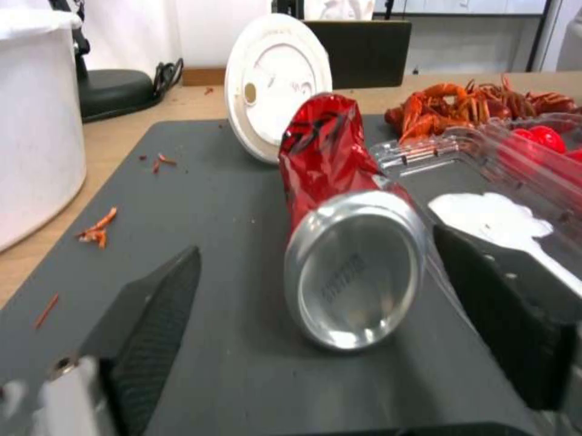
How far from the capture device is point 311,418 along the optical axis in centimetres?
10.4

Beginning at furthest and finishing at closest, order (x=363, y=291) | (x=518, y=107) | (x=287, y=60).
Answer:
(x=518, y=107) → (x=287, y=60) → (x=363, y=291)

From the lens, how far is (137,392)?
2.98 inches

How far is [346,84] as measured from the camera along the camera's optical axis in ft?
1.624

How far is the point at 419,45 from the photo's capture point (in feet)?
8.226

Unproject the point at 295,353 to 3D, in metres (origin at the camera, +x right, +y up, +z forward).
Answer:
(0.003, -0.042, 0.123)

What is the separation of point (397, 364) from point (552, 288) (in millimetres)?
58

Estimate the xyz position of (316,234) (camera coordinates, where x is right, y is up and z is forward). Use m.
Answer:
(0.009, -0.003, 0.098)

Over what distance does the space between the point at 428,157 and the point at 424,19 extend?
2685 millimetres

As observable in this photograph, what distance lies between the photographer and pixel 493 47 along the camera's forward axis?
2.623m

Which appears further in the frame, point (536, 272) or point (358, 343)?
point (358, 343)

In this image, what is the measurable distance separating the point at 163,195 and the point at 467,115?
299 millimetres

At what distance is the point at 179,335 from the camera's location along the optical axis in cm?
10.0

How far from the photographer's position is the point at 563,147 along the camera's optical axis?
236 mm

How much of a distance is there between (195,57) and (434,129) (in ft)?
1.355

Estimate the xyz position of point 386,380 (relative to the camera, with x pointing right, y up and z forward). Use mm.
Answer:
(38, -47, 114)

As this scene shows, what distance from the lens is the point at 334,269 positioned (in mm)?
103

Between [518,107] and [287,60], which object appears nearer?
[287,60]

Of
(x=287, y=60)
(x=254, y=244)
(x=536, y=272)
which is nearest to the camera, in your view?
(x=536, y=272)

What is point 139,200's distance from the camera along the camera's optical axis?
0.717 feet

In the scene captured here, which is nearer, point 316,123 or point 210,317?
point 210,317

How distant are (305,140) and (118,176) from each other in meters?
0.168

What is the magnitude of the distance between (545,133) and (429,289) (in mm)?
186
